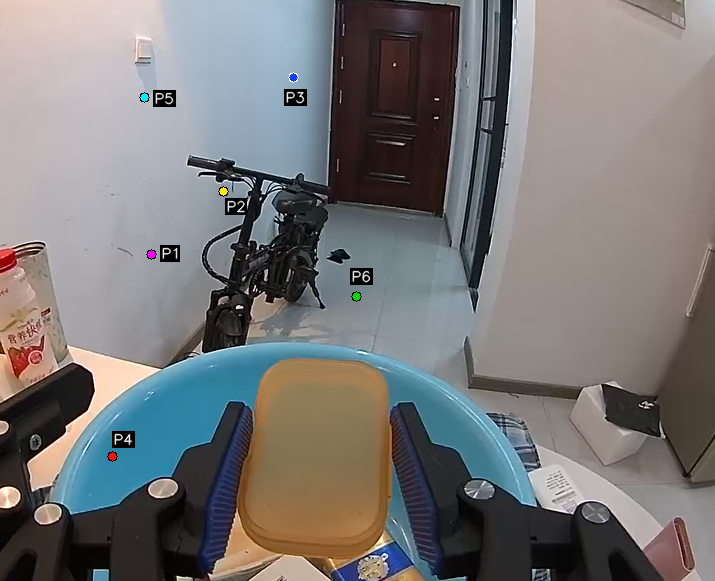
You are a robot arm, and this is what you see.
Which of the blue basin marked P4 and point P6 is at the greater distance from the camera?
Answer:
point P6
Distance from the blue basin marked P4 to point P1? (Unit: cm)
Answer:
124.0 centimeters
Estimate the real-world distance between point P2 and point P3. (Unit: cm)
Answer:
121.2 centimeters
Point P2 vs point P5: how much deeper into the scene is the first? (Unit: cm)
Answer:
71.1 centimeters
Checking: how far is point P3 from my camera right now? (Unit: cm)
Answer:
244.8 centimeters
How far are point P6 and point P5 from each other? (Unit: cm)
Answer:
156.2 centimeters
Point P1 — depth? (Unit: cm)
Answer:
129.9 centimeters
